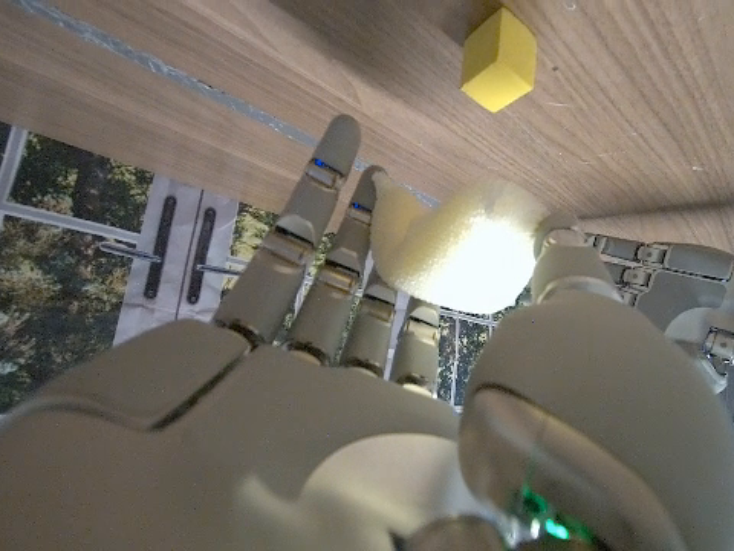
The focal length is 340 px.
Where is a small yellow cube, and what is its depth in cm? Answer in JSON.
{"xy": [500, 43], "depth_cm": 14.7}
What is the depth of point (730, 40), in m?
0.15
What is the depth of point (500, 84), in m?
0.16
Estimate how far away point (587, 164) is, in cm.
26.1
